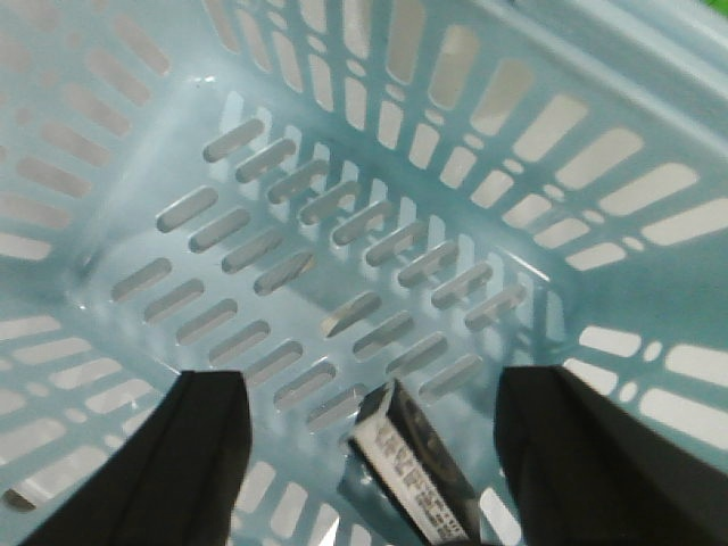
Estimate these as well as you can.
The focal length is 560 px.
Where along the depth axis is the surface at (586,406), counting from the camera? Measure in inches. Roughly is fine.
4 inches
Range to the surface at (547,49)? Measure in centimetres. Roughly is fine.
16 centimetres
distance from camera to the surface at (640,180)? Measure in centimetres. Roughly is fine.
19 centimetres
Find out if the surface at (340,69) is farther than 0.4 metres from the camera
no
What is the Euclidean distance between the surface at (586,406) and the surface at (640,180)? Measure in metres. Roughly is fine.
0.12 metres
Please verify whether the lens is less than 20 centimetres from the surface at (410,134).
no
